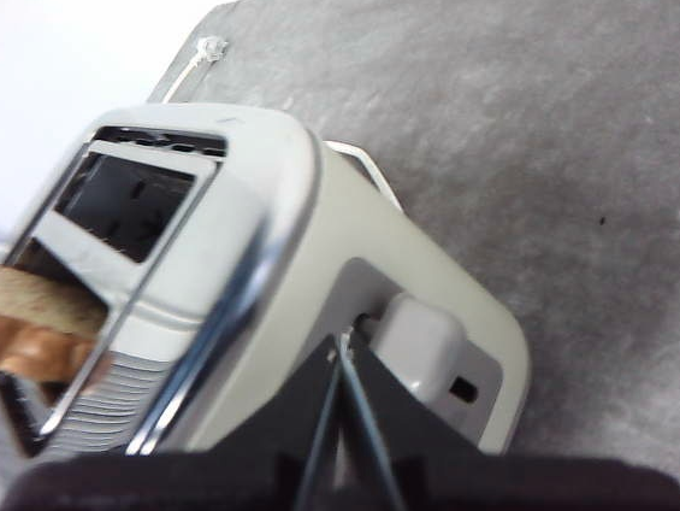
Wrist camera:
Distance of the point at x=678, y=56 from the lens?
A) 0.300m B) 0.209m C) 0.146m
A)

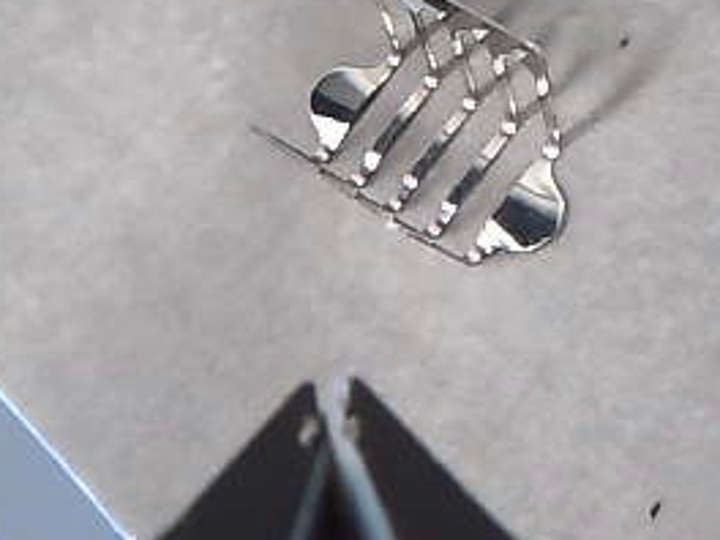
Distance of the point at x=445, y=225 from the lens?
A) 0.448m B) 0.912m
A)

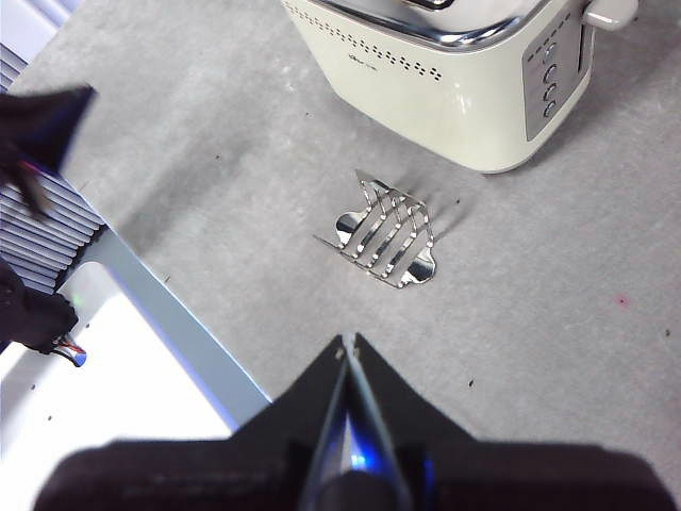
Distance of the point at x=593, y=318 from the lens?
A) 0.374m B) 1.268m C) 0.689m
A)

